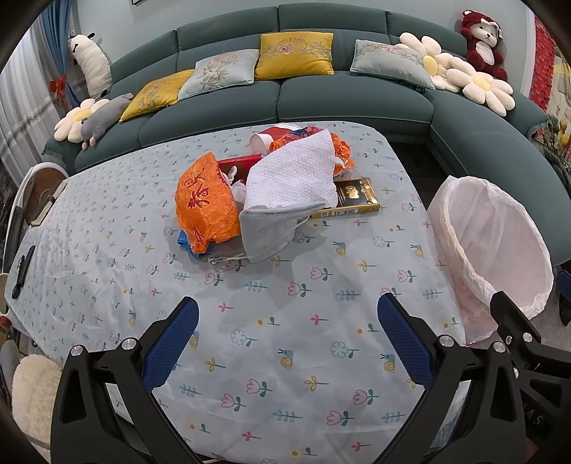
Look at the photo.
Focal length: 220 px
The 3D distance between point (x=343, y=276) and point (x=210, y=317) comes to 14.9 cm.
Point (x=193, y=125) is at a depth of 82.2 cm.
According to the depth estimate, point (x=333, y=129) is 43.4 cm from the camera.
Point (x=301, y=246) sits 25.7 cm from the camera.
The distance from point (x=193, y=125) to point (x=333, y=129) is 68.7 cm.
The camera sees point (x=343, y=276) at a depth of 22.7 cm.
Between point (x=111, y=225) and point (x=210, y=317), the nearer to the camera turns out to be point (x=210, y=317).
